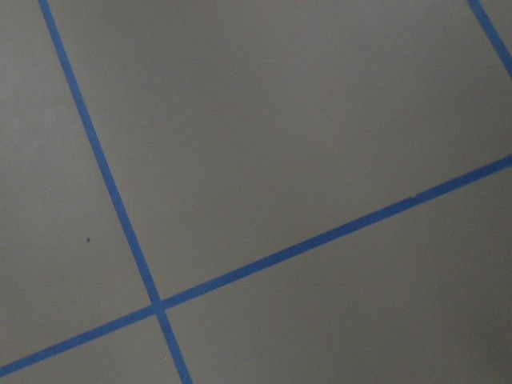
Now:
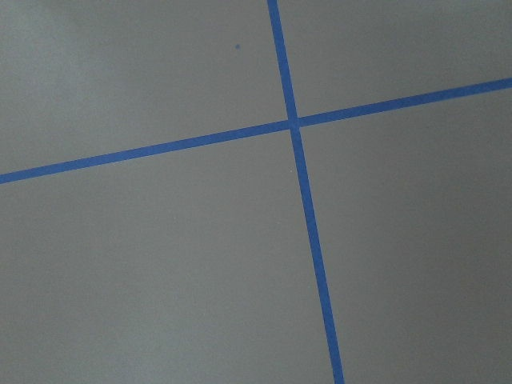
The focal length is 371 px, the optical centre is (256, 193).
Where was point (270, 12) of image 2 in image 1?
[112, 198]
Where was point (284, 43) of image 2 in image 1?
[132, 226]
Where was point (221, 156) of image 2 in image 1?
[93, 357]
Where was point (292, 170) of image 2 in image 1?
[167, 358]
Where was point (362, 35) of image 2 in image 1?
[206, 202]
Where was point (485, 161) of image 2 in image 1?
[360, 307]
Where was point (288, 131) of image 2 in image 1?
[154, 317]
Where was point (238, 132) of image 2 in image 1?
[104, 328]
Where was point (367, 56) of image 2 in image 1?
[216, 222]
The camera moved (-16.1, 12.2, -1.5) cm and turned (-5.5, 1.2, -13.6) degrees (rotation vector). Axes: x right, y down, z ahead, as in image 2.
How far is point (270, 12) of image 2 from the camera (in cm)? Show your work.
Match in image 1: (112, 198)
Lens distortion: small
With the camera's turn undone = (112, 198) rotated by (5.5, -1.2, 13.6) degrees = (109, 127)
Shift in x = 109 - 270 = -161 px
Pixels from centre = 109 - 256 = -147 px
Depth = (focal length * move right - pixels from centre * move ahead) / shift = (371 * (-16.1) - (-147) * (-1.5)) / (-161) = (-5973.1 - 220.5) / (-161) = -6193.6 / (-161) = 38.5 cm
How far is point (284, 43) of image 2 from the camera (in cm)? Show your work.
Match in image 1: (132, 226)
Lens distortion: small
With the camera's turn undone = (132, 226) rotated by (5.5, -1.2, 13.6) degrees = (123, 160)
Shift in x = 123 - 284 = -161 px
Pixels from centre = 123 - 256 = -133 px
Depth = (focal length * move right - pixels from centre * move ahead) / shift = (371 * (-16.1) - (-133) * (-1.5)) / (-161) = (-5973.1 - 199.5) / (-161) = -6172.6 / (-161) = 38.3 cm
